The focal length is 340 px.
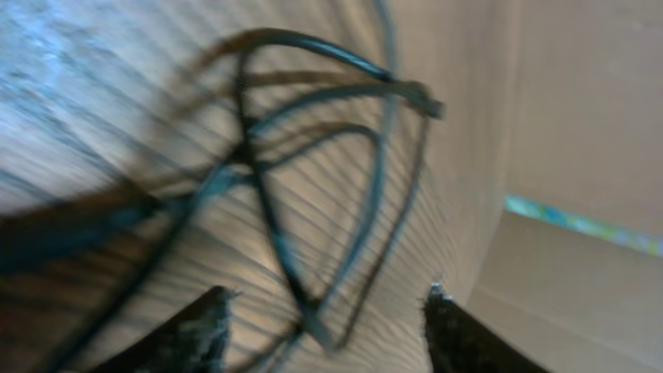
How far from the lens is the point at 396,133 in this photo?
204 millimetres

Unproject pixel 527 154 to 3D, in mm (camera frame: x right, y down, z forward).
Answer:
(371, -61, 636)

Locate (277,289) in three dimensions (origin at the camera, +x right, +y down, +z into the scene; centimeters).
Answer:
(-2.5, 4.6, 15.0)

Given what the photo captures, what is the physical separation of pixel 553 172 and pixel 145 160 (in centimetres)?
73.2

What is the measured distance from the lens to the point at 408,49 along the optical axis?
18.6cm

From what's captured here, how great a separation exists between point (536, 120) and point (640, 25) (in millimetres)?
203

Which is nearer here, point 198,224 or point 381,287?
point 198,224

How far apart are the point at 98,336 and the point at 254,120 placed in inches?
2.98

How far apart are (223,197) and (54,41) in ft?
0.19

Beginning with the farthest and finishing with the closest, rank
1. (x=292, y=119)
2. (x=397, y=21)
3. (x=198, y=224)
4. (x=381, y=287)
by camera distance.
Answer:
1. (x=381, y=287)
2. (x=397, y=21)
3. (x=292, y=119)
4. (x=198, y=224)

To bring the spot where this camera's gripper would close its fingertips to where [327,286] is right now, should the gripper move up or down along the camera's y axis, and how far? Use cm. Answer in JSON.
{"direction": "down", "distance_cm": 2.2}

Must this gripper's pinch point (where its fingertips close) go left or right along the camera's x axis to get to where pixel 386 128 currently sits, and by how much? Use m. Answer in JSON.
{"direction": "right", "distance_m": 0.032}

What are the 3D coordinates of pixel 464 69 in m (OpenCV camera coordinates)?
(0.108, -0.096, 0.275)

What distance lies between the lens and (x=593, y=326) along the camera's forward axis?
2.246 feet

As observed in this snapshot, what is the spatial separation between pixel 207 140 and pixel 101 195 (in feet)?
0.10

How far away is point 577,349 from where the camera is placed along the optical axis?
678 millimetres

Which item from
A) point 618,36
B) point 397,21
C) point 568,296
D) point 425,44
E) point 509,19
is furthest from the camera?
point 568,296

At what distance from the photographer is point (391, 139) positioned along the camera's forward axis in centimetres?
20.0

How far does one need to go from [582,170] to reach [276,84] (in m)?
0.67

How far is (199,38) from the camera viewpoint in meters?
0.09

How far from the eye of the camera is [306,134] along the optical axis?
0.447 feet

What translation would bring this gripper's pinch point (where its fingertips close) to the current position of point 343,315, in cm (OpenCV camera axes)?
(0.8, 4.9, 12.2)

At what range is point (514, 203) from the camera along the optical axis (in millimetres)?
825

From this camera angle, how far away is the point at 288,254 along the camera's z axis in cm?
14.9

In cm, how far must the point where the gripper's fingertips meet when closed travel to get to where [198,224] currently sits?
4.8

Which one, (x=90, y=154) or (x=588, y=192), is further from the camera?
(x=588, y=192)
